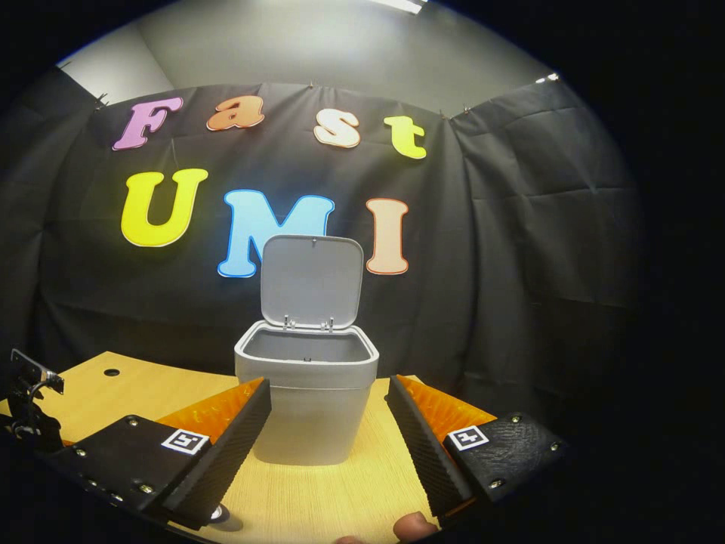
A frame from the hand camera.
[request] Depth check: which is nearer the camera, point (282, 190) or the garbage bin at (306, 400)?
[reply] The garbage bin at (306, 400) is the nearer one.
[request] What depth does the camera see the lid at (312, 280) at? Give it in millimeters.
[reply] Around 453 millimeters.
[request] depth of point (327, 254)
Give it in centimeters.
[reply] Roughly 45 centimeters.
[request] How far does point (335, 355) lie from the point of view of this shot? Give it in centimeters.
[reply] 47 centimeters from the camera.
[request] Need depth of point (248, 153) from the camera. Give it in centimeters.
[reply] Looks like 66 centimeters.
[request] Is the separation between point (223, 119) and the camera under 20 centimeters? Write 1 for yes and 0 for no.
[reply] 0
